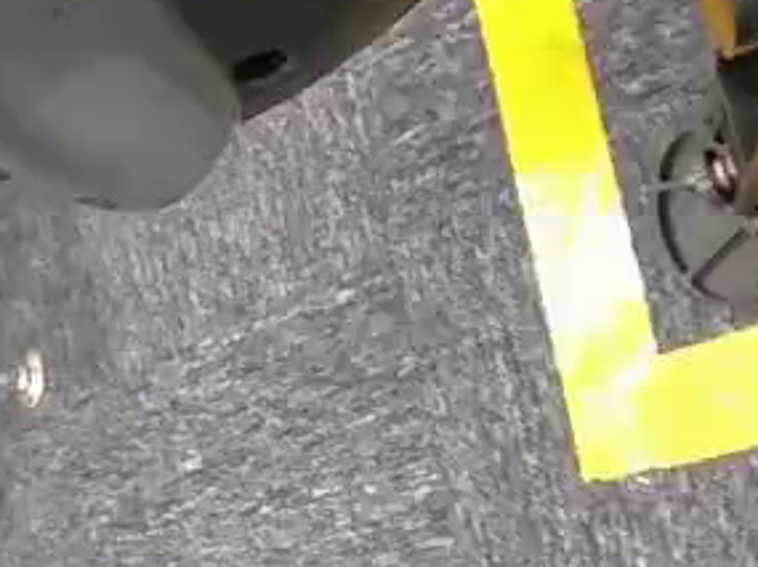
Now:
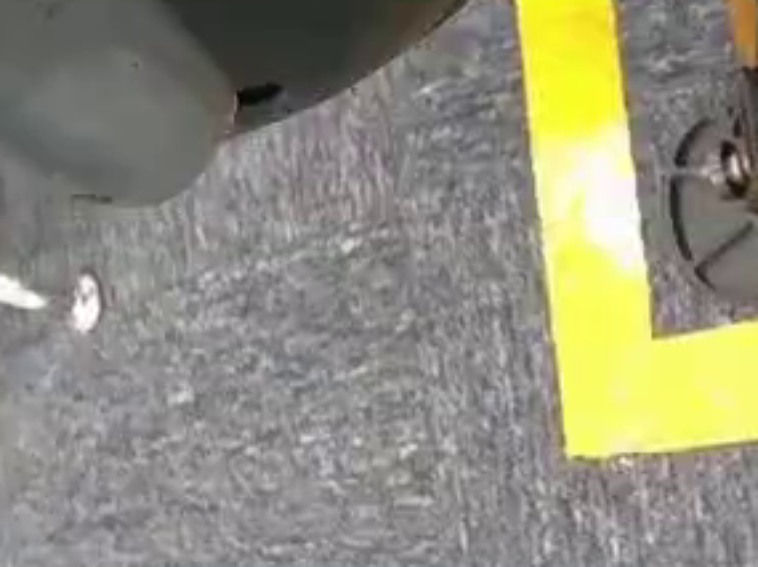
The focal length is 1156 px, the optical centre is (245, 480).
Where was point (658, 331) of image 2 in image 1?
[661, 346]
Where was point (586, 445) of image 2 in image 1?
[602, 467]
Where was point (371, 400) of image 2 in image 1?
[380, 447]
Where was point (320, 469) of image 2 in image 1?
[336, 521]
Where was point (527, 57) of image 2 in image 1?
[502, 93]
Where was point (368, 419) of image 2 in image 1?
[379, 466]
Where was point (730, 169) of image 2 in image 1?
[715, 174]
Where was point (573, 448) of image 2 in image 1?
[588, 471]
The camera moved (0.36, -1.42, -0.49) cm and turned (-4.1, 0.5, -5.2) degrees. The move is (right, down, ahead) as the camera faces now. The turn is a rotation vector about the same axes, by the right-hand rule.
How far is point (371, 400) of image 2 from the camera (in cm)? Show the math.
Match in image 1: (380, 447)
Lens distortion: small
Corrected for the turn = (380, 447) rotated by (4.1, -0.5, 5.2) degrees = (377, 376)
Disparity in y = 376 − 400 = -24 px
Pixels from centre = 376 − 480 = -104 px
Depth = (focal length × move down − pixels from centre × move ahead) / disparity = (1156 × (-1.42) − (-104) × (-0.49)) / (-24) = (-1641.52 − 50.96) / (-24) = -1692.48 / (-24) = 70.5 cm
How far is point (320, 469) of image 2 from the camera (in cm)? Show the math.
Match in image 1: (336, 521)
Lens distortion: small
Corrected for the turn = (336, 521) rotated by (4.1, -0.5, 5.2) degrees = (326, 446)
Disparity in y = 446 − 469 = -23 px
Pixels from centre = 446 − 480 = -34 px
Depth = (focal length × move down − pixels from centre × move ahead) / disparity = (1156 × (-1.42) − (-34) × (-0.49)) / (-23) = (-1641.52 − 16.66) / (-23) = -1658.18 / (-23) = 72.1 cm
